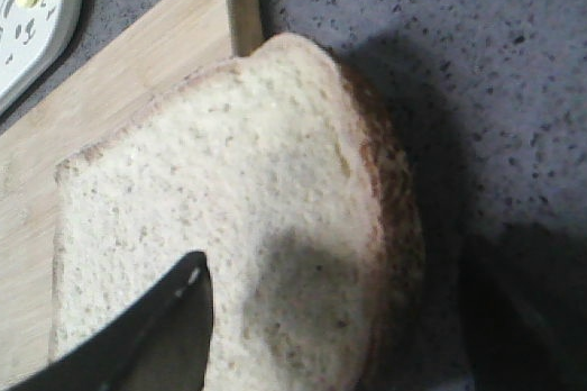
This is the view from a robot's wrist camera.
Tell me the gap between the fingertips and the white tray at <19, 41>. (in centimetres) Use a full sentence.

From the end effector fingertips to the white tray at <19, 41> it is 33.1 cm.

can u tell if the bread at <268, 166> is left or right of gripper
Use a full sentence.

To reach the bread at <268, 166>, the hand has to go left.

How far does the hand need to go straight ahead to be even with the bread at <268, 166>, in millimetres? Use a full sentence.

For the fingertips to be even with the bread at <268, 166>, the arm must advance 30 mm.

